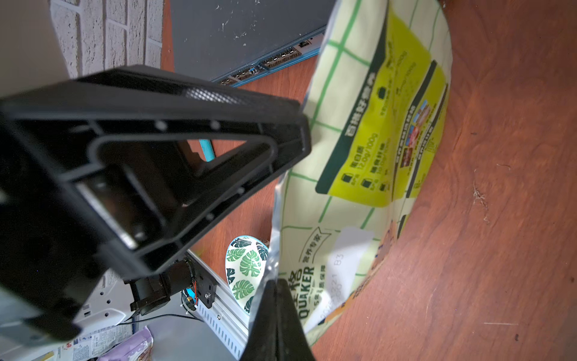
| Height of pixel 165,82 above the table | 24.2 centimeters. |
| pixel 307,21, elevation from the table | 4.4 centimeters. |
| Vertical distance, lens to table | 27.4 centimeters. |
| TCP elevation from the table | 20.1 centimeters. |
